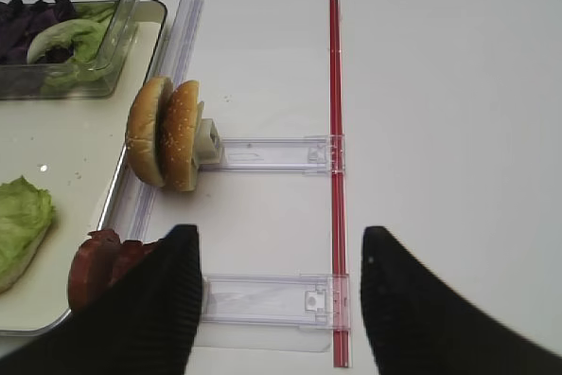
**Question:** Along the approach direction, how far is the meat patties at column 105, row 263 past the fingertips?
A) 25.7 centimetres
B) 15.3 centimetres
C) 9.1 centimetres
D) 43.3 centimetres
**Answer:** B

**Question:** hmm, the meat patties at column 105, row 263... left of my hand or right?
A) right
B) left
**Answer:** B

